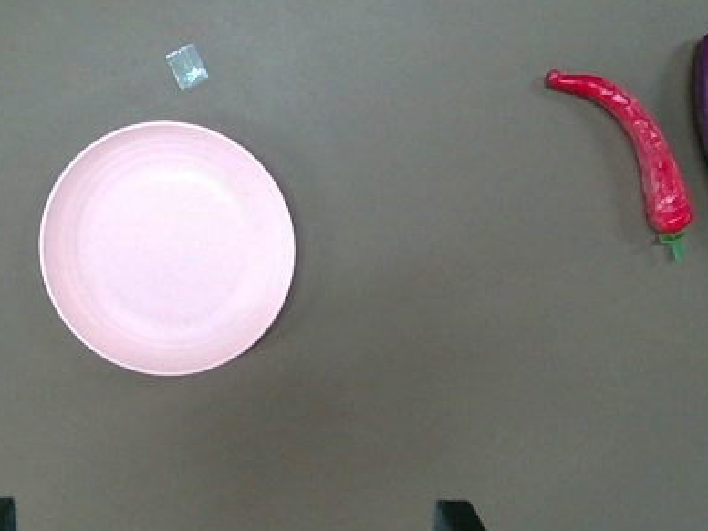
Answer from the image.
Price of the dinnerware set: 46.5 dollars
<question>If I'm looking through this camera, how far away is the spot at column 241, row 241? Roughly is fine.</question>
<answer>~55 cm</answer>
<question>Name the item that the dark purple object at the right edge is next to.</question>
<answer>The red chili pepper</answer>
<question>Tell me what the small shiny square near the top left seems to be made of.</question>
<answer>Clear plastic or film</answer>
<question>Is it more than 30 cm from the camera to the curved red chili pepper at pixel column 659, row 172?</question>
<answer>yes</answer>
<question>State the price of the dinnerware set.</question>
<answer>The dinnerware set costs 46.5 dollars.</answer>
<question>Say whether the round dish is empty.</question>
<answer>Yes, the round dish is empty.</answer>
